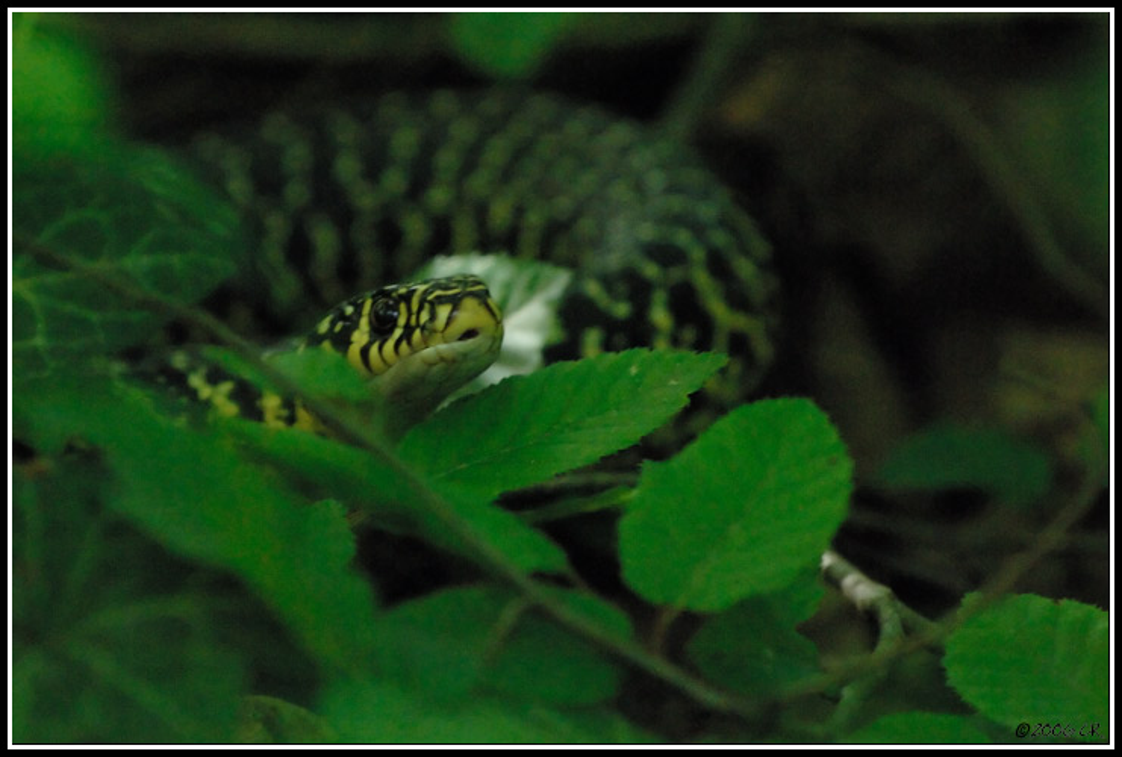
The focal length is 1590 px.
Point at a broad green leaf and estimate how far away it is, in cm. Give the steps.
Pixel: (218, 510)
Endpoints: (43, 383), (373, 641)
Size in pixels = sqrt((373 - 43)^2 + (641 - 383)^2) = 419 px
Real size ≈ 8.8 cm
Depth = focal length * real size / size in pixels = 1590 * 8.8 / 419 = 33.4 cm
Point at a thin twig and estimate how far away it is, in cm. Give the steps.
Pixel: (421, 492)
Endpoints: (21, 244), (754, 716)
Size in pixels = sqrt((754 - 21)^2 + (716 - 244)^2) = 872 px
Real size ≈ 19.4 cm
Depth = focal length * real size / size in pixels = 1590 * 19.4 / 872 = 35.4 cm
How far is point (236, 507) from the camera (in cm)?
33.2
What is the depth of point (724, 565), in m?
0.375
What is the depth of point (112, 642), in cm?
34.9
